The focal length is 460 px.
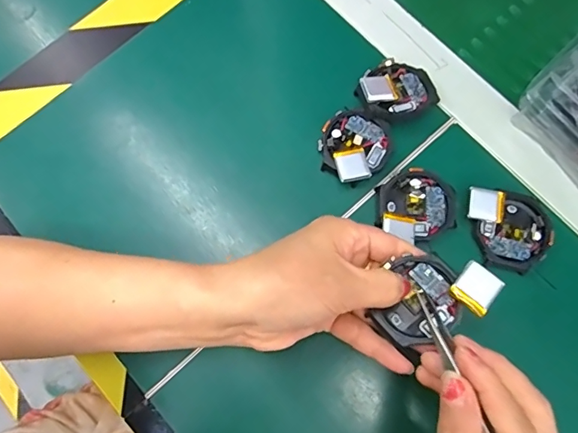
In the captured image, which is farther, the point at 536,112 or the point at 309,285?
the point at 536,112

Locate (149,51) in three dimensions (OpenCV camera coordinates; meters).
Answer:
(-0.109, -0.129, 0.365)

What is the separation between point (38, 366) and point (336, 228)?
0.965 meters

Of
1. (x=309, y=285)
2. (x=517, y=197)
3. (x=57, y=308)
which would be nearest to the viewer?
(x=309, y=285)

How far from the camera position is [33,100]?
341 millimetres

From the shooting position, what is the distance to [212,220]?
0.319 m

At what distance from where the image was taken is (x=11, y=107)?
1.119 ft

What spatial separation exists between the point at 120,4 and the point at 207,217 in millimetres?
184

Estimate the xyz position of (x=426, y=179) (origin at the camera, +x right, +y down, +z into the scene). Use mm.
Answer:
(95, -26, 314)

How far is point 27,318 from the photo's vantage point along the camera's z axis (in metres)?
0.255

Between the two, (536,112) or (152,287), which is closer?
(152,287)

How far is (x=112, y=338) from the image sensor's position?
0.256m

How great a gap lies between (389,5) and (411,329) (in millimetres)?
244

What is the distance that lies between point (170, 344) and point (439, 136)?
9.01 inches

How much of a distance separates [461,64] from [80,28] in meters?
0.289

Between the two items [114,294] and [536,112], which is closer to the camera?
[114,294]

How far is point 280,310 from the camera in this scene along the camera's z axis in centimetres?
22.9

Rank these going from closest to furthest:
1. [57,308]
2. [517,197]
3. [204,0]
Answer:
[57,308], [517,197], [204,0]

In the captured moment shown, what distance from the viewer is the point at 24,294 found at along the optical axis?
0.831 feet

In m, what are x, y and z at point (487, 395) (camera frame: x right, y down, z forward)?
(0.091, 0.082, 0.208)

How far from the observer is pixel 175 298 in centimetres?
23.5

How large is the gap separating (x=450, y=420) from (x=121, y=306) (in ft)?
0.557

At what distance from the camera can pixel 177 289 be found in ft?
0.774
